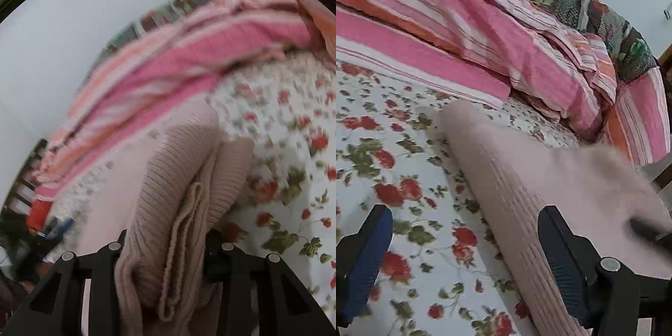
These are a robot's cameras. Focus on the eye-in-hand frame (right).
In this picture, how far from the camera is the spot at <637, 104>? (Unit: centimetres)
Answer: About 62.0 centimetres.
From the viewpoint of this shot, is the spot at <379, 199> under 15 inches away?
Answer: Yes.
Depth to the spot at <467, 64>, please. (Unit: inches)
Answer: About 17.0 inches.
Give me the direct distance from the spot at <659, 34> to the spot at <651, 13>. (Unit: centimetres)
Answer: About 19.8 centimetres.
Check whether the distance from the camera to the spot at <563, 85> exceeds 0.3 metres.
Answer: Yes.
